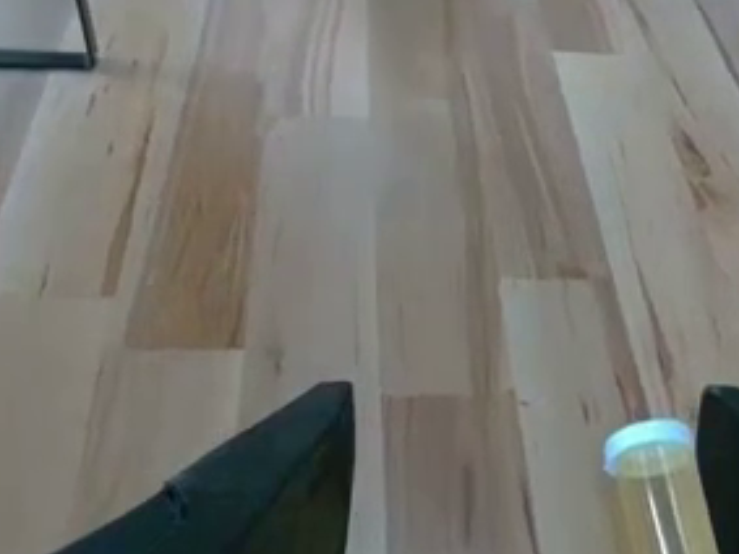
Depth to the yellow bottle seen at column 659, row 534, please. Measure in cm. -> Approximately 24.1 cm
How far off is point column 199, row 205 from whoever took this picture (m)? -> Approximately 0.323 m
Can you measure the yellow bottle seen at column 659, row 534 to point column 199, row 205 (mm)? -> Approximately 197 mm
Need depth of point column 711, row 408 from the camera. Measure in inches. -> Approximately 3.9 in
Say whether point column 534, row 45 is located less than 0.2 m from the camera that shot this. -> No
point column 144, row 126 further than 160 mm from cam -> Yes
